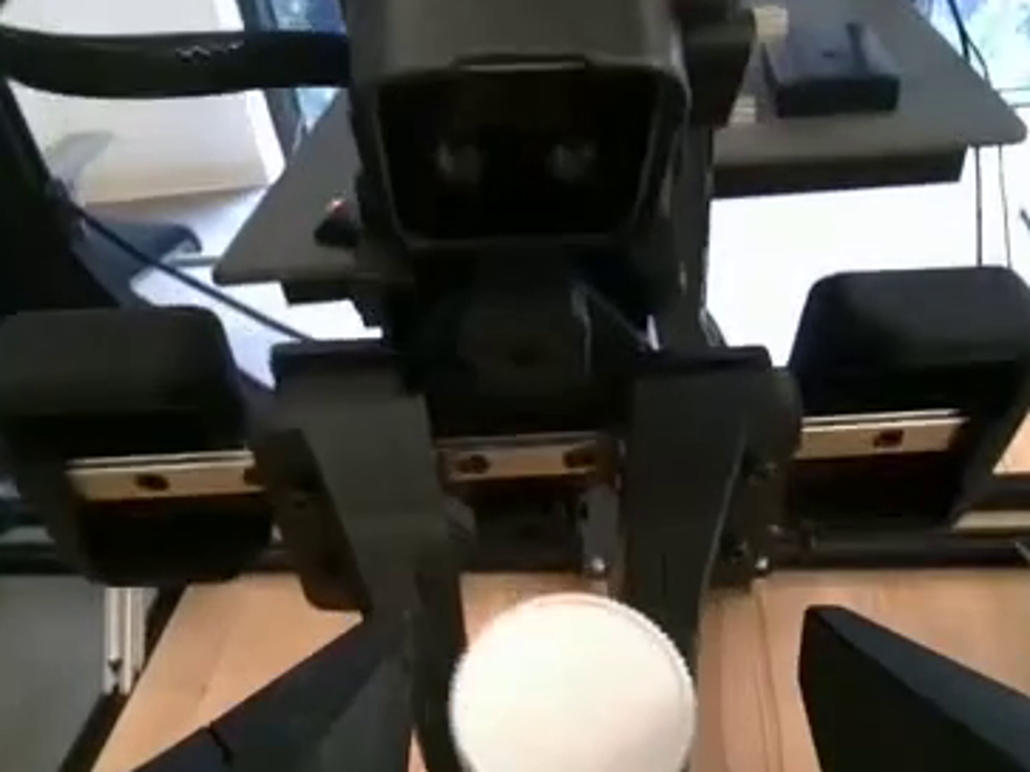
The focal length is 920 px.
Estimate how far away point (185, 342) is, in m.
0.14
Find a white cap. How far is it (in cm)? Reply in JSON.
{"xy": [574, 705], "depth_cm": 9.3}
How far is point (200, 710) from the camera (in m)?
0.58
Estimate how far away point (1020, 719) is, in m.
0.07
